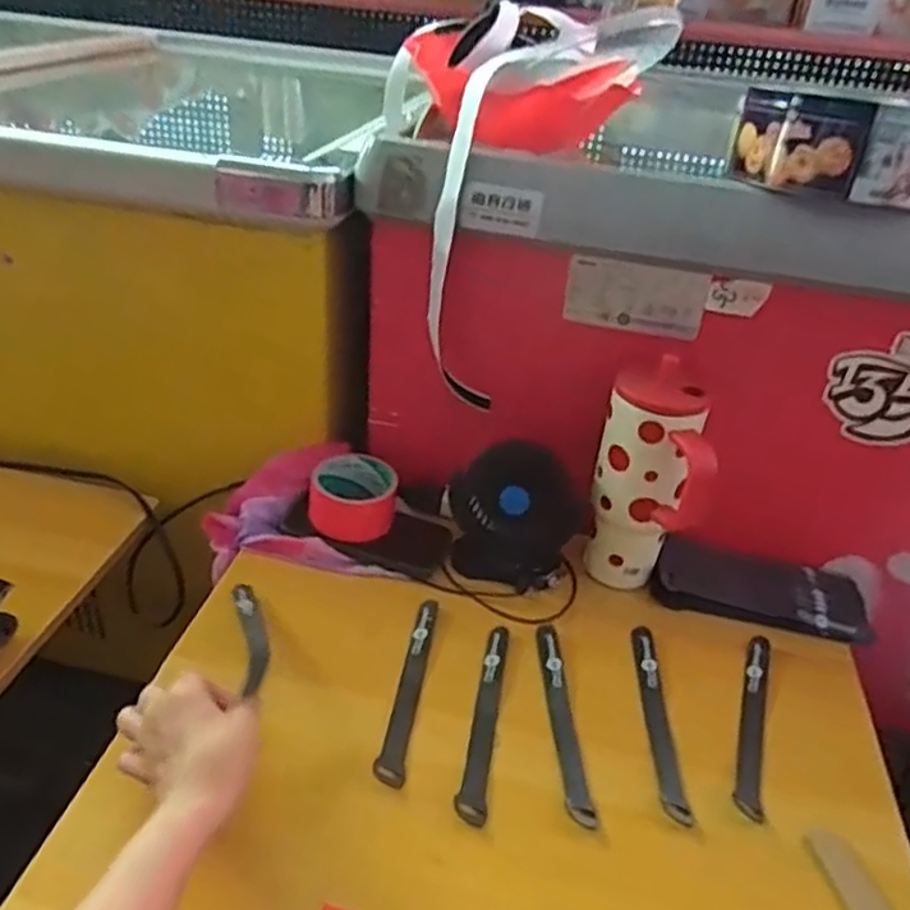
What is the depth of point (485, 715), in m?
0.647
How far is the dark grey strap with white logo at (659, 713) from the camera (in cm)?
66.6
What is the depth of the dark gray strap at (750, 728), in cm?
67.2
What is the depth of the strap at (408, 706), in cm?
67.2
